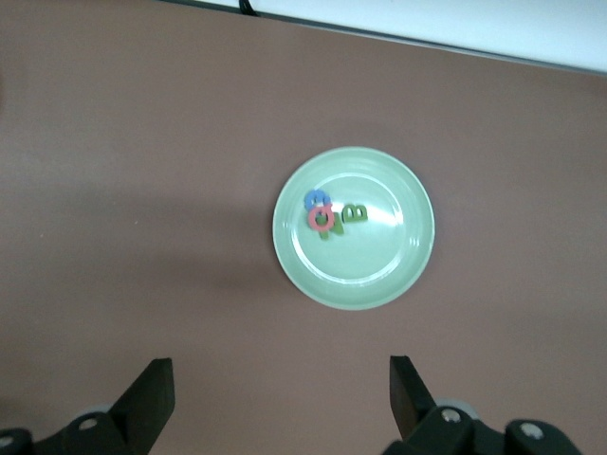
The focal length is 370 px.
<question>What's the along-axis gap between the gripper tips and the green plate at [353, 260]?</question>
<answer>30.4 centimeters</answer>
<question>Lateral offset, tool tip to the green plate at [353, 260]?</question>
<answer>7.4 centimeters right</answer>
